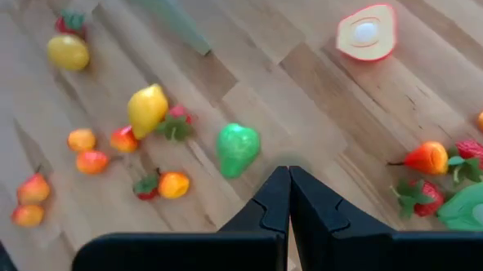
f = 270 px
**Relative to the TCP, is the green pear at column 237, row 148 off to the right?**
Nope

**Camera-to-green pear at column 237, row 148 range (inches)? No need to be exact. Number only.**
11

